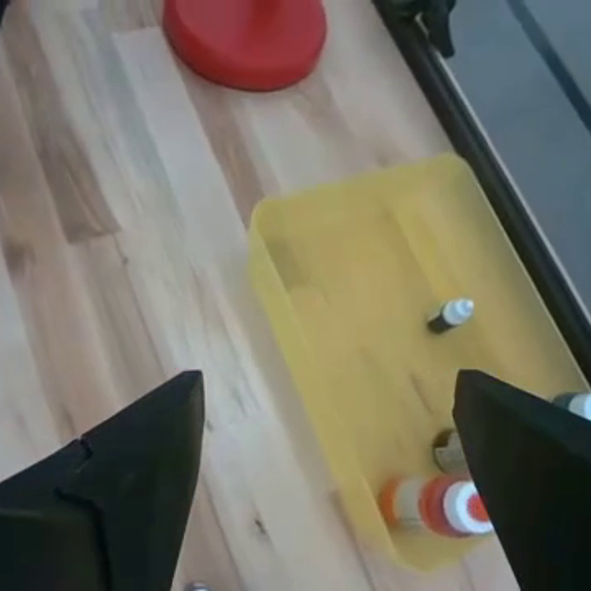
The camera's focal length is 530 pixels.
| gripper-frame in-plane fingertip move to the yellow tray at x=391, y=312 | Right by 80 mm, down by 107 mm |
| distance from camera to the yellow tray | 432 mm |
